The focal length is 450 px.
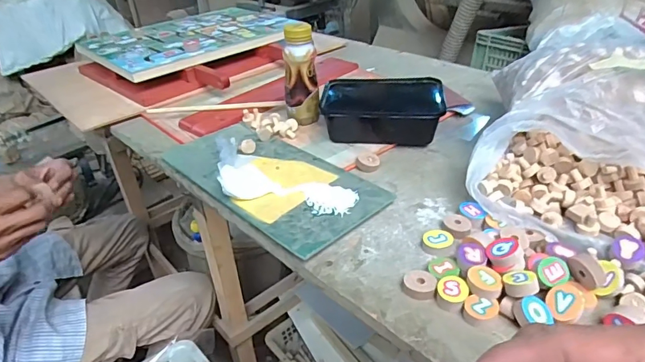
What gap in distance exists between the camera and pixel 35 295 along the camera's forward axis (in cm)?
81.6

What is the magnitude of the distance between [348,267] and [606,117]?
0.997ft

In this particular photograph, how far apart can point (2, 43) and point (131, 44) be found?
1.214 m

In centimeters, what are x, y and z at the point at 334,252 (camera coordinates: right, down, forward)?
(1.3, 7.4, 46.4)

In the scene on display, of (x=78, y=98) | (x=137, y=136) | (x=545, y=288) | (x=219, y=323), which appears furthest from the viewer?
(x=219, y=323)

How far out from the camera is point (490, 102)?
783 mm

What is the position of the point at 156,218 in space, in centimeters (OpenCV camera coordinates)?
(-48.5, 11.1, 130.9)

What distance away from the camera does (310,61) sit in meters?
0.660

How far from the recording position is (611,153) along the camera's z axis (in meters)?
0.457

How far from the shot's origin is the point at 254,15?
1.087m

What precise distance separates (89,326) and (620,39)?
1315 mm

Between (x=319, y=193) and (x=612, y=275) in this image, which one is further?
(x=319, y=193)

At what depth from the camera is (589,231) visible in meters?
0.442

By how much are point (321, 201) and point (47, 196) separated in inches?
14.15

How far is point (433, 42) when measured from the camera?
2.304 metres

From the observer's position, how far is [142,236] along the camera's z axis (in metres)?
1.171

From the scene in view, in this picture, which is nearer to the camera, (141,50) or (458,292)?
(458,292)

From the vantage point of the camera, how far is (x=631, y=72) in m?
0.496

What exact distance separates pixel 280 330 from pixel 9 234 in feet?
2.115

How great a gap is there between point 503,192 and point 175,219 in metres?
0.890

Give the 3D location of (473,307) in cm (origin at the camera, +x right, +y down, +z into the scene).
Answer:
(12.9, 10.8, 38.3)

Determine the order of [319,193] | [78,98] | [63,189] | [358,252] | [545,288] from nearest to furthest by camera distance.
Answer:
[545,288]
[358,252]
[319,193]
[63,189]
[78,98]

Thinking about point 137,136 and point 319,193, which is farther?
point 137,136
